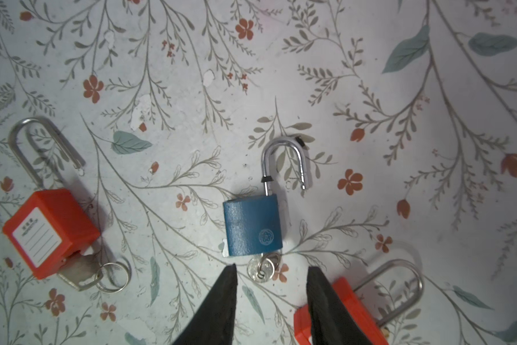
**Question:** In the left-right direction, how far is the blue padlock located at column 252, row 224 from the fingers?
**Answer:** left 12 mm

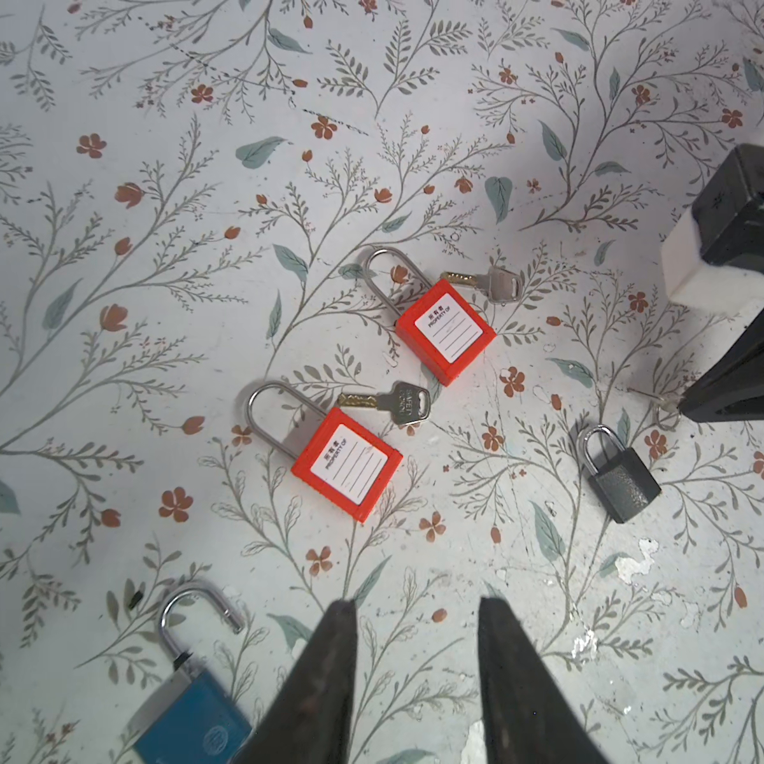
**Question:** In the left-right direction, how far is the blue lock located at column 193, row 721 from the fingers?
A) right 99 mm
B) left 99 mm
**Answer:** B)

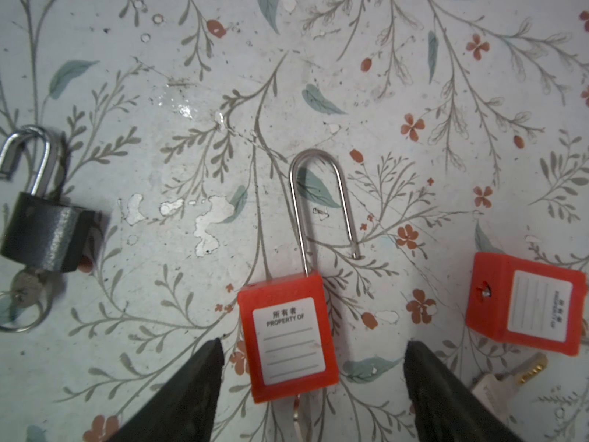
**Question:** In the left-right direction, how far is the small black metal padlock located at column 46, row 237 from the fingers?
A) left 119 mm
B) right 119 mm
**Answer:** A)

